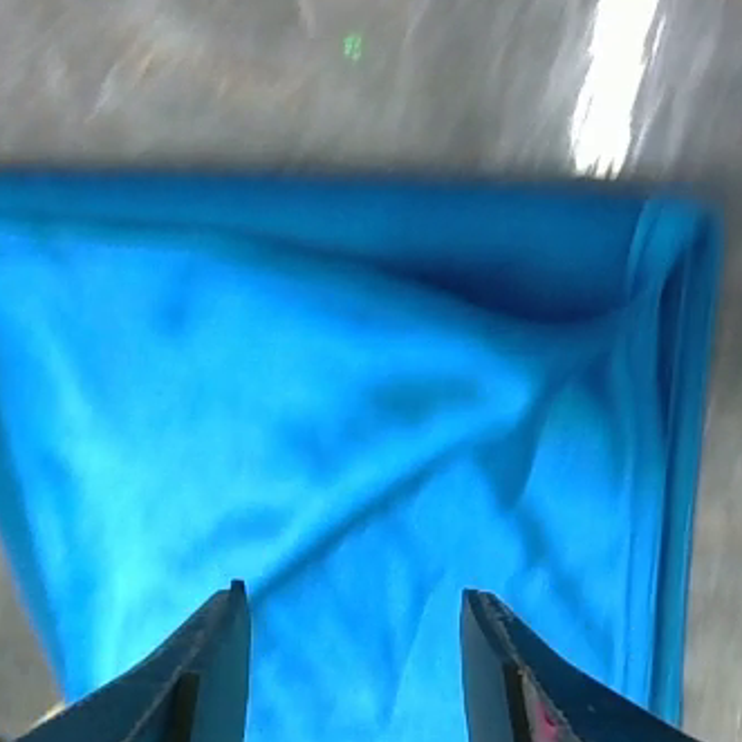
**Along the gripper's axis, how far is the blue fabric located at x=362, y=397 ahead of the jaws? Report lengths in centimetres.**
Roughly 6.6 cm

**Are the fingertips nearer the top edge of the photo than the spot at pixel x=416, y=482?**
No

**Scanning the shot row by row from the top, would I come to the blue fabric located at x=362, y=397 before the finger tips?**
Yes

